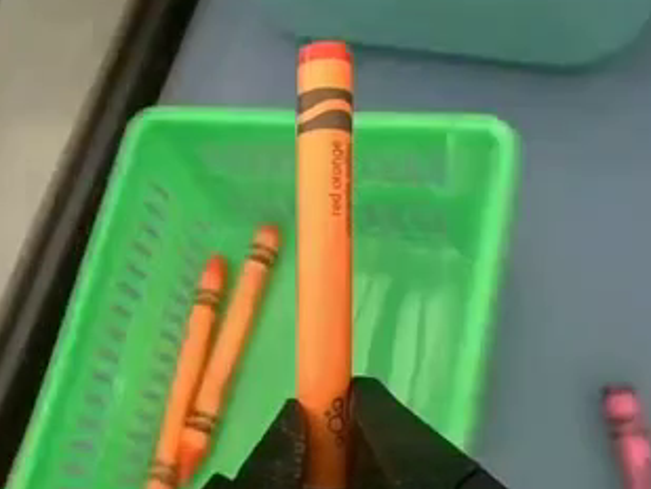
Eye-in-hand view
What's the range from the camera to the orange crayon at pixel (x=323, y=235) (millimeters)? 103 mm.
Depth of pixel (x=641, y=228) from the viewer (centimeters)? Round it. 22 cm.
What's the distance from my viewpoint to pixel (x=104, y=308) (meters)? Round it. 0.20 m.
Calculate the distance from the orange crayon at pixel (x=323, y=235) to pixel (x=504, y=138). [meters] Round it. 0.09 m.
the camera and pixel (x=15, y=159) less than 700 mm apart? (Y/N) N.
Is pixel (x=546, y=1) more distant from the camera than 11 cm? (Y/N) Y.
